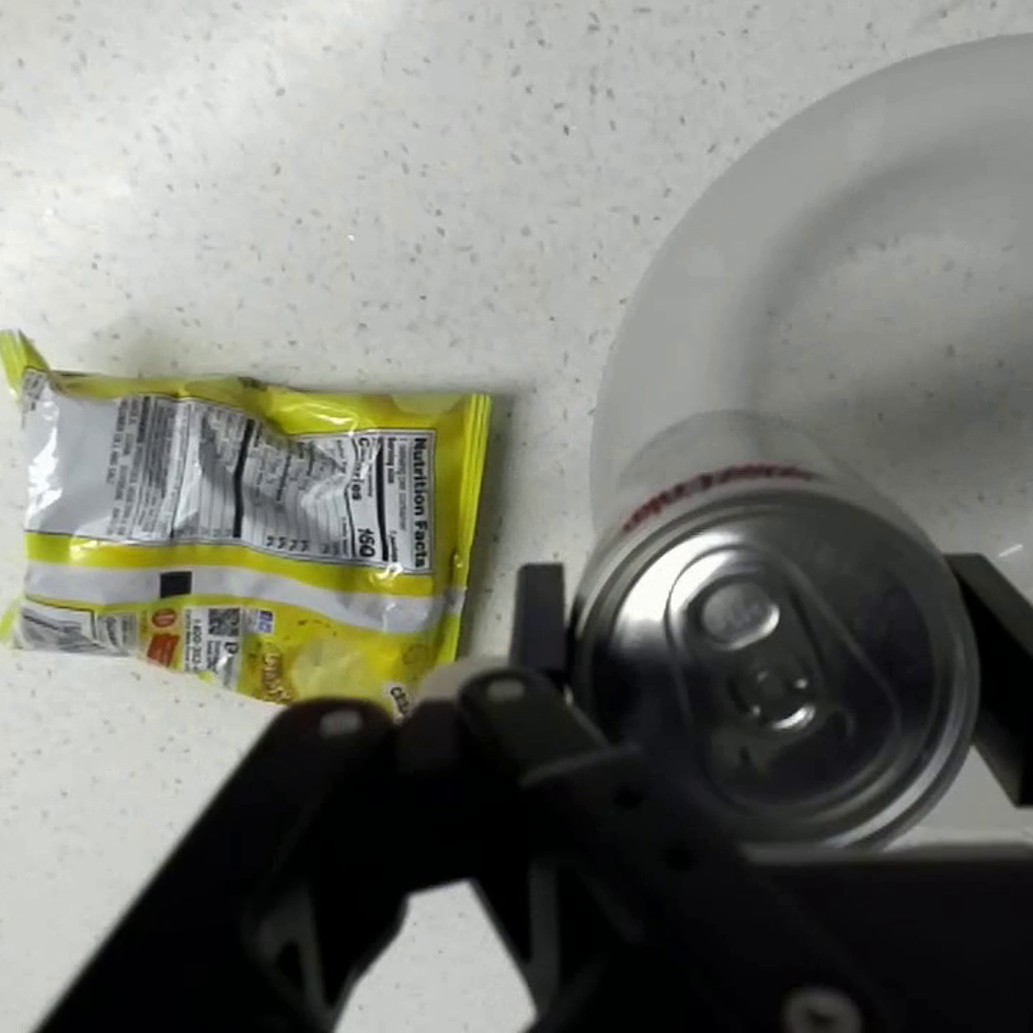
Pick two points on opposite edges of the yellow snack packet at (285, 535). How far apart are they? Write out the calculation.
Physical span ≈ 13.4 cm
Opposite edges: (26, 501), (471, 560)
Apparent span = sqrt((471 - 26)^2 + (560 - 501)^2) = 449 px
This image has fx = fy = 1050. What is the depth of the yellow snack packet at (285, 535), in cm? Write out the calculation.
Distance = focal length * physical span / apparent span = 1050 * 13.4 / 449 = 31.3 cm
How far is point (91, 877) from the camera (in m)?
0.43
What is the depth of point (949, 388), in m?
0.34
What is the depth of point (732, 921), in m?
0.08
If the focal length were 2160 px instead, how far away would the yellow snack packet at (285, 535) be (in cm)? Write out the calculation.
Distance = focal length * physical span / apparent span = 2160 * 13.4 / 449 = 64.5 cm
